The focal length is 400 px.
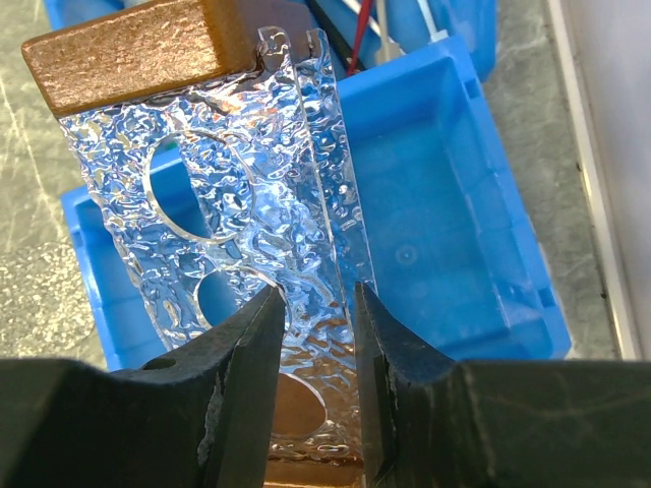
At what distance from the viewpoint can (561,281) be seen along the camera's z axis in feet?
1.117

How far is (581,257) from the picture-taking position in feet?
1.111

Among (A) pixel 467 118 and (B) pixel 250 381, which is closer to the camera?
(B) pixel 250 381

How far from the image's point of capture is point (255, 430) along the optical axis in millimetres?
90

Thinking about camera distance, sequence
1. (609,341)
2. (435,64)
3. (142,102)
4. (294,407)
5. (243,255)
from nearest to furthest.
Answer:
1. (142,102)
2. (243,255)
3. (294,407)
4. (435,64)
5. (609,341)

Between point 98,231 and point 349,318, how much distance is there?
0.815 feet

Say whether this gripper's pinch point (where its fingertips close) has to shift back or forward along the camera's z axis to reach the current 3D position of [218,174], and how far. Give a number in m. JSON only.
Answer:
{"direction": "back", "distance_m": 0.028}

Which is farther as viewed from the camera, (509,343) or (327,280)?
(509,343)

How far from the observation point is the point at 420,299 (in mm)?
357

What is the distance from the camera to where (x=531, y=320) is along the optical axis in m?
0.266

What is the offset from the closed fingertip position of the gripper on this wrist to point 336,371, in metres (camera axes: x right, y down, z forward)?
(0.007, 0.032, 0.006)

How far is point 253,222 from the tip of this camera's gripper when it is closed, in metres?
0.039

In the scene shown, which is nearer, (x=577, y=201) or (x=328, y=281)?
(x=328, y=281)

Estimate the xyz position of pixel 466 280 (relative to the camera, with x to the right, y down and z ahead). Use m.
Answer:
(0.117, 0.034, 0.351)

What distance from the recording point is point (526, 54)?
0.346 metres

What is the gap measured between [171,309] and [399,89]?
211 millimetres

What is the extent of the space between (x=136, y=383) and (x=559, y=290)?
36.9 centimetres

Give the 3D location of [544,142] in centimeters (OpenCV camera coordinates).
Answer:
(18.3, -8.6, 34.3)

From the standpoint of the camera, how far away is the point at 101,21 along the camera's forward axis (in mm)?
96

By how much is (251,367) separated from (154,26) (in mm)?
82

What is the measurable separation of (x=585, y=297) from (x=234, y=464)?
13.86 inches

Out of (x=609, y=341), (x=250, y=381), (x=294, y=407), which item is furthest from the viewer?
(x=609, y=341)

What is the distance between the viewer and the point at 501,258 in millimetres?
293

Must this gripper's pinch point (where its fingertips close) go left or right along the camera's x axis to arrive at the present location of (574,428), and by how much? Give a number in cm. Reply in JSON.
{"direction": "right", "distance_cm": 2.4}

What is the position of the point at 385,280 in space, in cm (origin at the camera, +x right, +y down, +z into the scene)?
(4.7, 3.5, 36.2)

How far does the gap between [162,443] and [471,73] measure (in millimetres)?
260

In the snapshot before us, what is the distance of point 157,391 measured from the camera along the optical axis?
45mm
